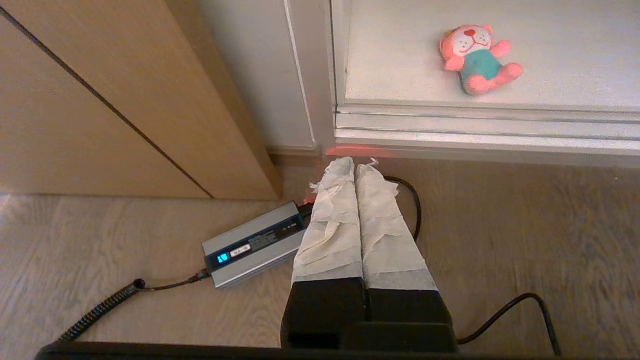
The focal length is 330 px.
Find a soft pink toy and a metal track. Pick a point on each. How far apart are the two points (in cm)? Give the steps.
Soft pink toy: pixel (477, 58), depth ≈ 68.0 cm
Metal track: pixel (474, 124), depth ≈ 70.4 cm
Offset across the image ≈ 13.6 cm
Depth offset = 70.4 − 68.0 = 2.4 cm
Straight-line distance = √(offset across the image² + depth offset²) = √(13.6² + 2.4²) = 13.8 cm
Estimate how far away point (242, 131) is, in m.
0.474
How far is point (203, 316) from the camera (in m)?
0.661
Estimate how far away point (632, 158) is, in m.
0.683
